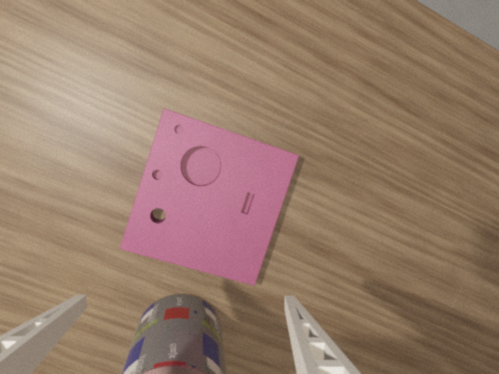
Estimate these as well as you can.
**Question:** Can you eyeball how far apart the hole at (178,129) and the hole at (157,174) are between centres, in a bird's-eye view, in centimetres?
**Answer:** 4.0

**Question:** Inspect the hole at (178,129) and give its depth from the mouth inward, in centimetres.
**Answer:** 0.4

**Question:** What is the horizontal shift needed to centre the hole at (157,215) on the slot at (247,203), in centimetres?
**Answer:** 7.4

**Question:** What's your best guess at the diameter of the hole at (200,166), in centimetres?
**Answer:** 3.3

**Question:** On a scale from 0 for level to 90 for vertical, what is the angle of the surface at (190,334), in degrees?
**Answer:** 90

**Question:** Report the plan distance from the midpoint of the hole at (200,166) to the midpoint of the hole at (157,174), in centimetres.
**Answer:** 3.5

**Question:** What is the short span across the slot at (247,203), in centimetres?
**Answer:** 0.6

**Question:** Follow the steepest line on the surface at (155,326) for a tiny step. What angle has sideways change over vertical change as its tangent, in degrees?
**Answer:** 0

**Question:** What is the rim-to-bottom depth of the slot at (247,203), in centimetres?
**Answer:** 0.6

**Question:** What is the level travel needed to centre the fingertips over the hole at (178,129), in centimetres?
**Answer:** 8.2

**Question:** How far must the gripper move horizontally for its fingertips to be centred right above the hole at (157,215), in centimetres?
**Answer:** 3.0

